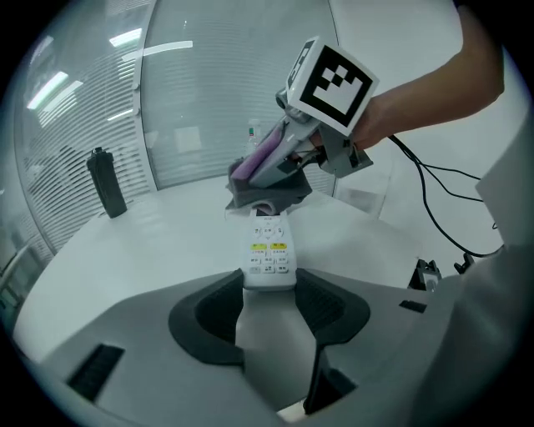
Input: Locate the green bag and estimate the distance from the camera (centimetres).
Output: green bag not found
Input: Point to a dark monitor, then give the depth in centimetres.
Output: no dark monitor visible
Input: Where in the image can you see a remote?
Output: (x=269, y=249)
